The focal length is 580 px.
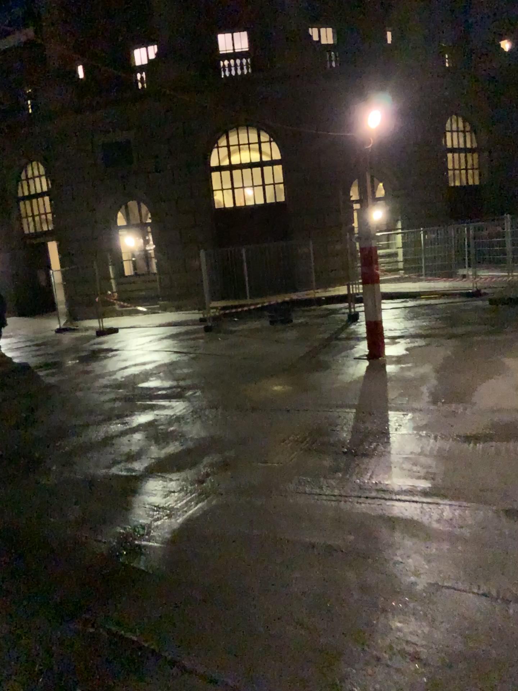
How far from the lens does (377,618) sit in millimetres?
2178

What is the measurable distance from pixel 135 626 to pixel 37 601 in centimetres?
54

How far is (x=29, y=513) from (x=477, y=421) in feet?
10.6

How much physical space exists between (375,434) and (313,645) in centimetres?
245

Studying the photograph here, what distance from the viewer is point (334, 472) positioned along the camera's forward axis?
373cm

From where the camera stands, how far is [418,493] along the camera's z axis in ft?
10.8

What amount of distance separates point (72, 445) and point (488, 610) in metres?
3.48

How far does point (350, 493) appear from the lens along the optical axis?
3375 millimetres

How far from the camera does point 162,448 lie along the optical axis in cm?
453

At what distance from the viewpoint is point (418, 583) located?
94.1 inches

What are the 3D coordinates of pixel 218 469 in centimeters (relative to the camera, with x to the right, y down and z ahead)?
(-27, 91, 398)

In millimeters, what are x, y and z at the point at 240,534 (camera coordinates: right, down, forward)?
(-92, 1021, 2992)

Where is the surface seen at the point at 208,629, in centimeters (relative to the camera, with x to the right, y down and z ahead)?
(-19, 111, 220)

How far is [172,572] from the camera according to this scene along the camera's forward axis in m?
2.64

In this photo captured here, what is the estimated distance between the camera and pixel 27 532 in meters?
3.13

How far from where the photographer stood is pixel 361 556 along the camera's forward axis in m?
2.65
